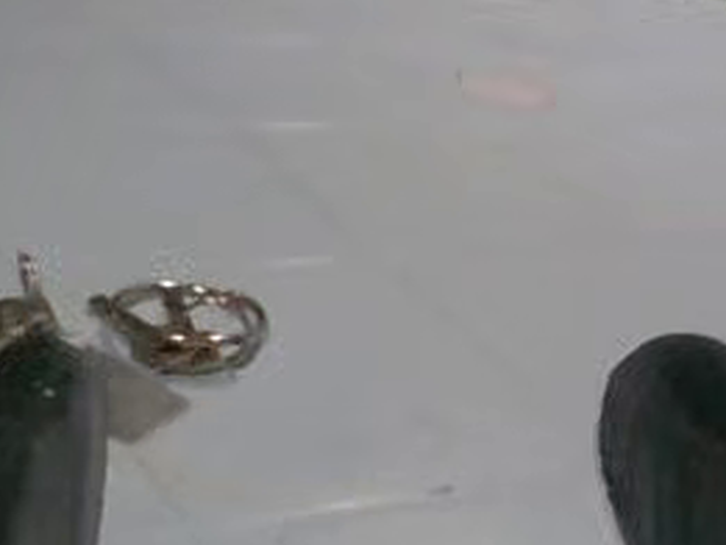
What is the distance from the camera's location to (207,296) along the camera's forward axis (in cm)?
28.7

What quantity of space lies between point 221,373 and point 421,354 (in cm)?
5.4

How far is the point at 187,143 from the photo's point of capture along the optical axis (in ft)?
1.28

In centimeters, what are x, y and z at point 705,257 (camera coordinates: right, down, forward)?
(11.2, -0.5, 37.8)

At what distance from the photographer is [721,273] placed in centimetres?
36.6

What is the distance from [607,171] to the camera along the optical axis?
438 millimetres

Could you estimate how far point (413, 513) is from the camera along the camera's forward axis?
9.01 inches

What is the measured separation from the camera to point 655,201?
0.42 m

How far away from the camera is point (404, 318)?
0.30 m

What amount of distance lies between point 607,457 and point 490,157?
0.33 m

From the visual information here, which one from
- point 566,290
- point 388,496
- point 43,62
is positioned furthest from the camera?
point 43,62

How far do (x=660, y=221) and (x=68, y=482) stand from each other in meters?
0.34

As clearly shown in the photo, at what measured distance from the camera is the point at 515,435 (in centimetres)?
25.8

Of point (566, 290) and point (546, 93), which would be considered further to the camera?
point (546, 93)

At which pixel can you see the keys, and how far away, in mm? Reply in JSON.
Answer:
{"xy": [123, 326], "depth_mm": 264}

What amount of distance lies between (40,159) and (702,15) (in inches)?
20.96

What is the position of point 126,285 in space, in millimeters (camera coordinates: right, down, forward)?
(-62, 3, 289)
